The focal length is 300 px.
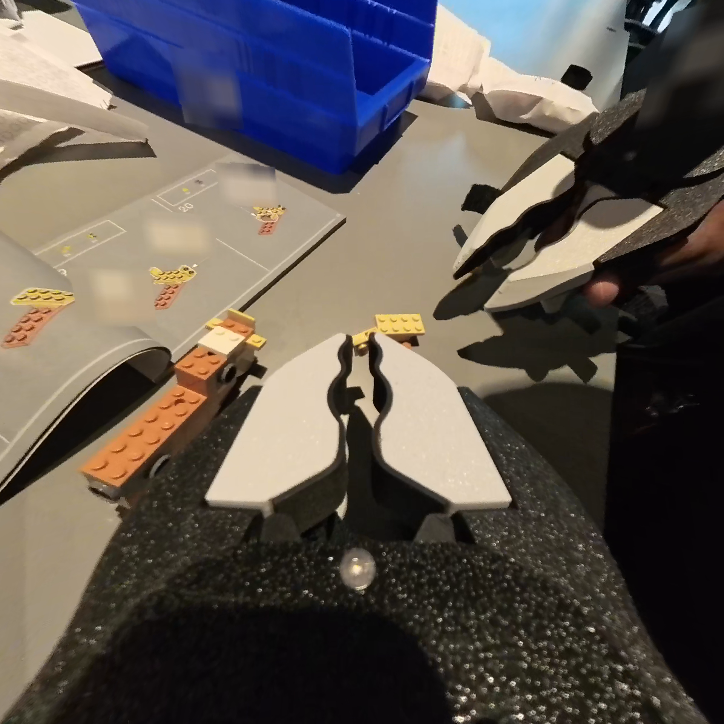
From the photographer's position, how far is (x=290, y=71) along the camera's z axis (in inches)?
9.28

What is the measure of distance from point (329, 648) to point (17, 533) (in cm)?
17.1

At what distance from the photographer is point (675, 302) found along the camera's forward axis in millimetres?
236

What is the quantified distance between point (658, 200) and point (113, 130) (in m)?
0.387

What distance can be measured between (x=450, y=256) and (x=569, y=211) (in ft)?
0.291

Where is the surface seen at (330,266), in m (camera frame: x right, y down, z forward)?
(-0.025, -0.075, 0.237)

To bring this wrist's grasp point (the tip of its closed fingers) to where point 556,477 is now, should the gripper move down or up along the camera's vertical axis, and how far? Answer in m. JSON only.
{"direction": "down", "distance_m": 0.037}

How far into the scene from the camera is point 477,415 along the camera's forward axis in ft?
0.276

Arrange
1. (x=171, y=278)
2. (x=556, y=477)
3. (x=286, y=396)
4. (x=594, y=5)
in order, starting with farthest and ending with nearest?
(x=594, y=5) > (x=171, y=278) > (x=286, y=396) > (x=556, y=477)

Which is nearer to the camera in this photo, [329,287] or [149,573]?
[149,573]

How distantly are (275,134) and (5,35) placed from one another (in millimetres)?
217

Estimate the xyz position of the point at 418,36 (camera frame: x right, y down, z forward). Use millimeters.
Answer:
(62, -358, 334)

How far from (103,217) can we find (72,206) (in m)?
0.029

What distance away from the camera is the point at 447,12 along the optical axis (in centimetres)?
40.8

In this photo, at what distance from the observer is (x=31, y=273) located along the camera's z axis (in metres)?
0.153

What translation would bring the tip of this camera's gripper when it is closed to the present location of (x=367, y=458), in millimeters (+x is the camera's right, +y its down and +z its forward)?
(4, 65, 27)

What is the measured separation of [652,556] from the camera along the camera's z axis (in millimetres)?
179

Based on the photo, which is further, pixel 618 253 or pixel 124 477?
pixel 618 253

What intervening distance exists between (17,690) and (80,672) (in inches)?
5.22

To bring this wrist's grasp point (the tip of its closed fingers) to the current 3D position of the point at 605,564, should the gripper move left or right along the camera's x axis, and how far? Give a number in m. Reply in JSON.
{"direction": "right", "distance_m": 0.044}

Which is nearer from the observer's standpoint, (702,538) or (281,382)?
(281,382)

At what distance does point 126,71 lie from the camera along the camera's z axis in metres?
0.302

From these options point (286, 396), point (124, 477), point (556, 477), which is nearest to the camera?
point (556, 477)

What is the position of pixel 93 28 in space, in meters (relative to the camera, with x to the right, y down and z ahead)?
(-0.246, -0.306, 0.278)

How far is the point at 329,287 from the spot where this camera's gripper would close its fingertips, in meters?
0.098

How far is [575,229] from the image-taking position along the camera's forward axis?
0.169 m

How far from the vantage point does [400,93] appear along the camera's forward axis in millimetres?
299
